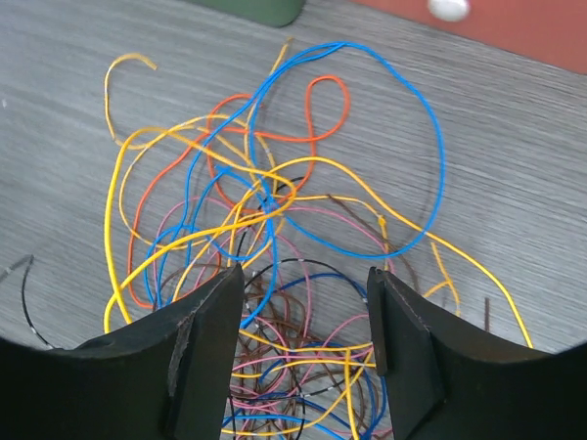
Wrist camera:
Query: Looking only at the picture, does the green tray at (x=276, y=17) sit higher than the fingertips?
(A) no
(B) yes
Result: (B)
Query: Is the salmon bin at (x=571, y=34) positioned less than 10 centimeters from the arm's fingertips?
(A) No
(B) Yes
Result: (A)
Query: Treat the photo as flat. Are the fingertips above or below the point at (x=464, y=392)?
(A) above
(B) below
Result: (A)
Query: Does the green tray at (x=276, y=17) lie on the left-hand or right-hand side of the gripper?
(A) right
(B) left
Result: (B)
